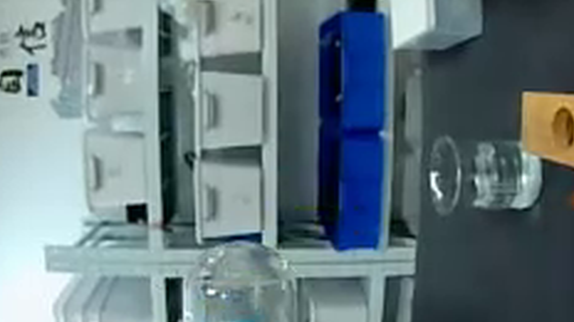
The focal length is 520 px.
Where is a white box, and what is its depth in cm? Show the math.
Pixel: (226, 97)
Opposite edges: (230, 75), (230, 147)
Apparent size = 147 - 75 = 72 px
Real size ~ 24.4 cm
Depth = focal length * real size / apparent size = 520 * 24.4 / 72 = 176.2 cm
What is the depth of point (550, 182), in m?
0.374
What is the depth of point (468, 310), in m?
0.540
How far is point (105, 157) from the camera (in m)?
1.849
